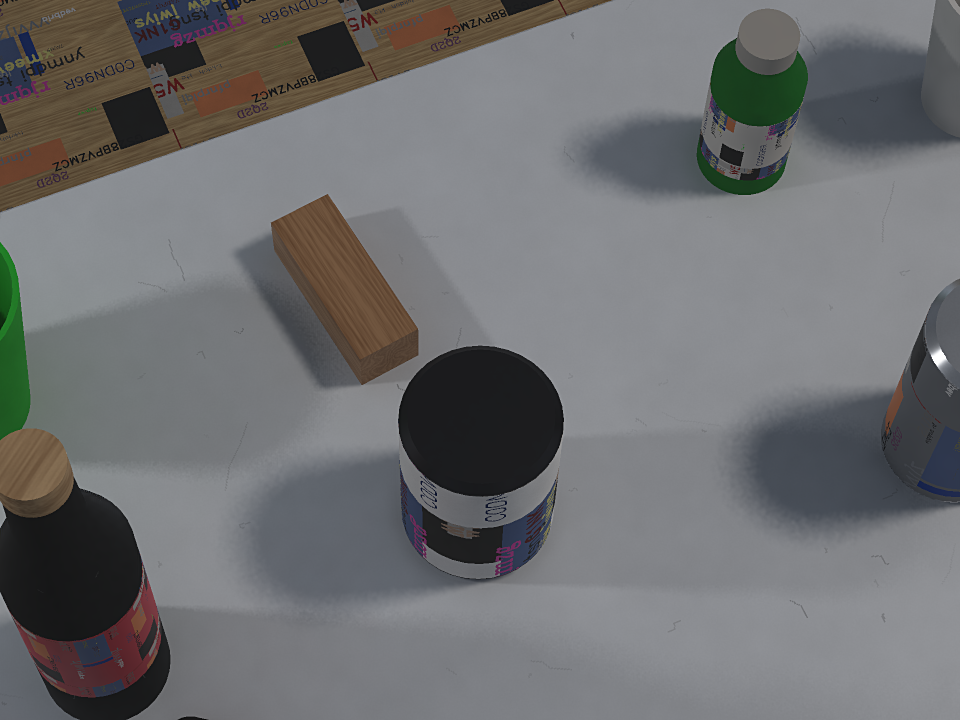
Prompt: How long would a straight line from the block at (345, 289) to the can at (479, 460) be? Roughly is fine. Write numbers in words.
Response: One hundred sixty-six millimetres

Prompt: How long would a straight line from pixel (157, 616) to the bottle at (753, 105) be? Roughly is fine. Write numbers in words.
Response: Three hundred eighty-two millimetres

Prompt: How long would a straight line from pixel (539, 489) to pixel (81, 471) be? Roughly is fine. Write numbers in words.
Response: Two hundred forty-two millimetres

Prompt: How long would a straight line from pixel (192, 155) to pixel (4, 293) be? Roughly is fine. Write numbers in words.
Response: One hundred sixty-four millimetres

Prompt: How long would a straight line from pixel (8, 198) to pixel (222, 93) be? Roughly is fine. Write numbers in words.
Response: Two hundred thirty-seven millimetres

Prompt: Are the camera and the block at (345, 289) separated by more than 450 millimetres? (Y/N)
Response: Y

